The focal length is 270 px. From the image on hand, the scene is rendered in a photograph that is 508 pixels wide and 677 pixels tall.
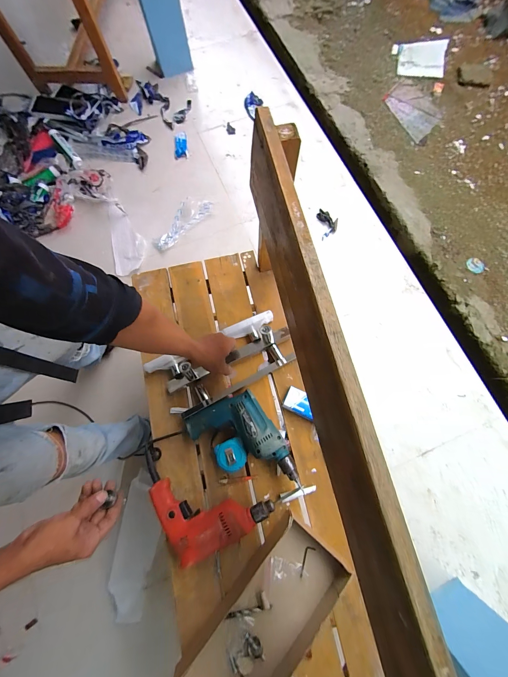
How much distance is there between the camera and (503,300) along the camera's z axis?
1.31m

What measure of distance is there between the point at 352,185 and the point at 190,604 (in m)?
1.66

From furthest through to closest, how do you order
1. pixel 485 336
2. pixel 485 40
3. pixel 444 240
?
pixel 485 40
pixel 444 240
pixel 485 336

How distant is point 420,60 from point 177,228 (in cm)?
184.7

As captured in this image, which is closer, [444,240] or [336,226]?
[336,226]

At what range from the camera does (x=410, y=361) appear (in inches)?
43.13

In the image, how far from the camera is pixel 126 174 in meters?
1.37

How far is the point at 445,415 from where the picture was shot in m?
1.04

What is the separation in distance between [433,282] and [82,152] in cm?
187.1

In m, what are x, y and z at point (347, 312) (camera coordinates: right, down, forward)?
(0.396, -0.110, 1.155)

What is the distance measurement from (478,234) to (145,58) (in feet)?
6.97

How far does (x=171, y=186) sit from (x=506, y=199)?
173.5 centimetres

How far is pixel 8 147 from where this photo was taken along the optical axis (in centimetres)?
131.5

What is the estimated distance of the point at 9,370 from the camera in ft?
1.69

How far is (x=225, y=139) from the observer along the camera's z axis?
1.40 metres

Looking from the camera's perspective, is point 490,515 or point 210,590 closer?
point 210,590

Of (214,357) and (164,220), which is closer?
(214,357)

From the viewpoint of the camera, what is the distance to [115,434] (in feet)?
2.49

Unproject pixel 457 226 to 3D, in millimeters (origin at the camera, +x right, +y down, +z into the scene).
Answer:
(1059, -581, 1424)

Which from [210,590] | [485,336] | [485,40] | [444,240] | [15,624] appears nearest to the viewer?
[210,590]

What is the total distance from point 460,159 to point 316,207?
0.92m

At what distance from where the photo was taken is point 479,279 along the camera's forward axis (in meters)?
1.34

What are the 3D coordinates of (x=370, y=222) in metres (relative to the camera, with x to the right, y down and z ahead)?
(0.556, -0.550, 1.302)
